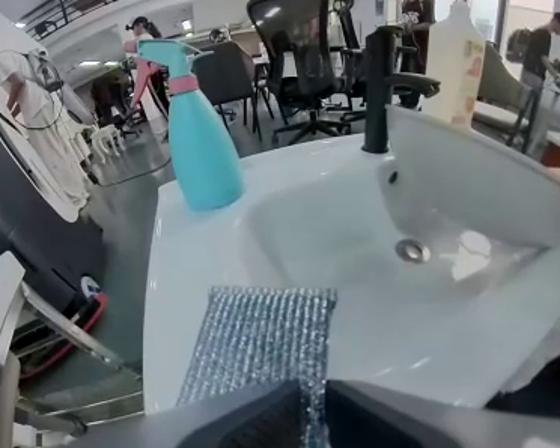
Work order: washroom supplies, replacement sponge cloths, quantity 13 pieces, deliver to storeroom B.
Please compare the spot at (234, 87) and the scrubber located at (258, 337) and say which is nearer to the camera.
The scrubber located at (258, 337) is nearer the lens.
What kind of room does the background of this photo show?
It looks like an indoor workspace or office with a grey floor and several chairs.
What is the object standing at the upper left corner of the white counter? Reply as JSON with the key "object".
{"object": "spray bottle"}
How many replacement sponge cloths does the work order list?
The work order lists 13 pieces.
Hey, which is nearer the camera, the spot at (228, 314) or the spot at (396, 131)?
Closer: the spot at (228, 314)
Where along the depth axis is the spot at (464, 345), counting from the camera? No need to be exact.
Depth: 11 centimetres.
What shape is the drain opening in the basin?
The drain opening is round.
